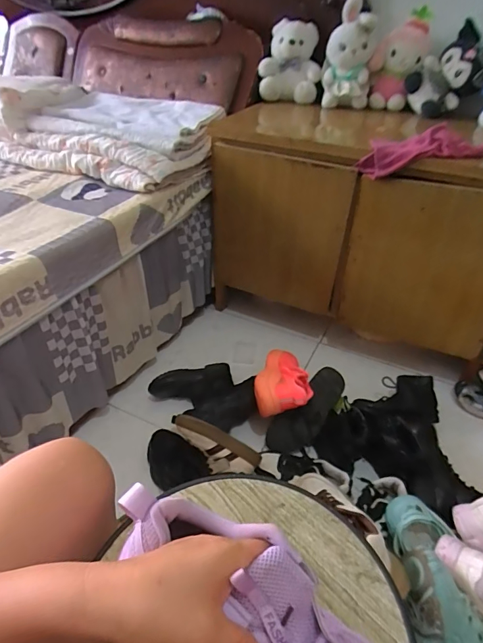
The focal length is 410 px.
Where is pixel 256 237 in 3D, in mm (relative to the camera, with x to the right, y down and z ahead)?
(44, -239, 1153)

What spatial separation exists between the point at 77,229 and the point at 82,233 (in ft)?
0.04

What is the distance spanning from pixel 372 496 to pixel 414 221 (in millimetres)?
576

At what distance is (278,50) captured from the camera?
1.14 metres

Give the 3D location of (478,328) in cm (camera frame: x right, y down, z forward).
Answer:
(56.0, 1.6, 96.6)

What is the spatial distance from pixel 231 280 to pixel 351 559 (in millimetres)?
955

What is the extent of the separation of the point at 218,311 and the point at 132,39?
0.87 meters

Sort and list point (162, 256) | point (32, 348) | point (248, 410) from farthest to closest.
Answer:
point (162, 256)
point (248, 410)
point (32, 348)

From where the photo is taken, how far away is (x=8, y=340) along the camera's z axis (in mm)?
698

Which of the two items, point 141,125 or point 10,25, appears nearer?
point 141,125

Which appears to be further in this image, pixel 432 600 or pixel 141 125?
pixel 141 125

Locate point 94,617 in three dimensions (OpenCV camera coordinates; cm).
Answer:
(-8.3, 16.7, 23.0)

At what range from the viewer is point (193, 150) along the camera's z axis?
102.1cm

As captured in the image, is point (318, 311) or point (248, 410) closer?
point (248, 410)

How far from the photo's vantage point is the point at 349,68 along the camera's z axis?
1.09 metres

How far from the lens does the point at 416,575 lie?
0.60 metres

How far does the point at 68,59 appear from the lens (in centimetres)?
125.9

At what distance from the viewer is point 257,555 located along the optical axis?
11.13 inches

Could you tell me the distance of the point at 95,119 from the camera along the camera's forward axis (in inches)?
41.16

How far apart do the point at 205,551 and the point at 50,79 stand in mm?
1438

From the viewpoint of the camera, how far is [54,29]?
139.9 cm

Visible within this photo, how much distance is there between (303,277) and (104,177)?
1.864 feet

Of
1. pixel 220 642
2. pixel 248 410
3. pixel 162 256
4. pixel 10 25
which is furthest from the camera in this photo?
pixel 10 25
